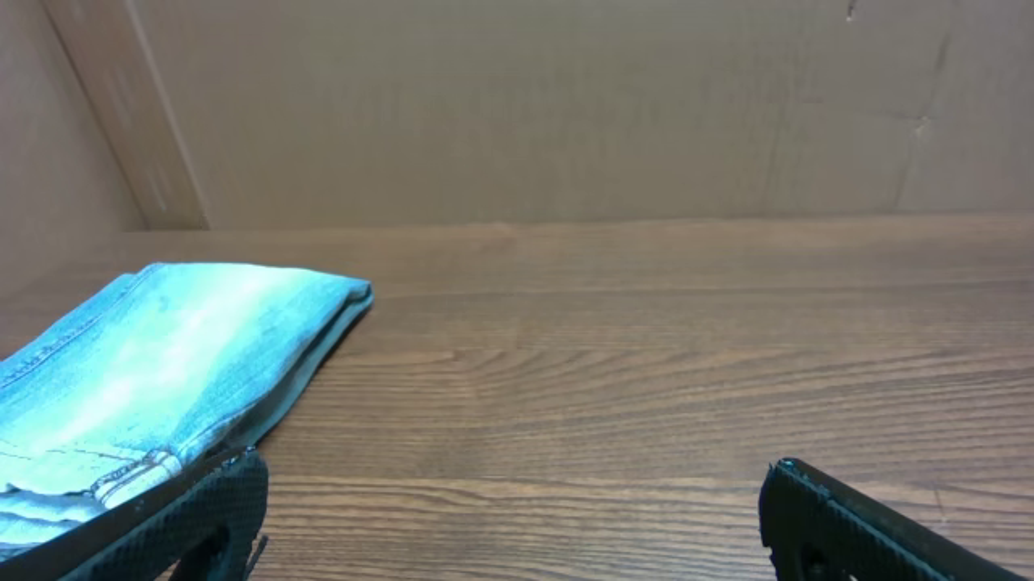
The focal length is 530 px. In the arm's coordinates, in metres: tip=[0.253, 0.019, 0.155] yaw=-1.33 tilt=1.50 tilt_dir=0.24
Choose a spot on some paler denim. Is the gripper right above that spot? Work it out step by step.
Paler denim: at (170, 370)
Going straight down, the gripper lands: below the picture
Offset right in the picture ≈ -0.226 m
Offset up in the picture ≈ 0.198 m
Picture right, in the arm's axes = (cos(yaw), sin(yaw)) = (cos(-1.33), sin(-1.33)) = (0.238, -0.971)
Picture up, in the arm's axes = (-sin(yaw), cos(yaw)) = (0.971, 0.238)
Move = offset right * picture right + offset up * picture up = -0.226 * (0.238, -0.971) + 0.198 * (0.971, 0.238) = (0.138, 0.267) m
Goal = tip + move = (0.253, 0.019) + (0.138, 0.267) = (0.391, 0.286) m
Length of the move = sqrt(0.138^2 + 0.267^2) = 0.301 m
Lined up (within 0.02 m)? 0.301 >= 0.02, so no
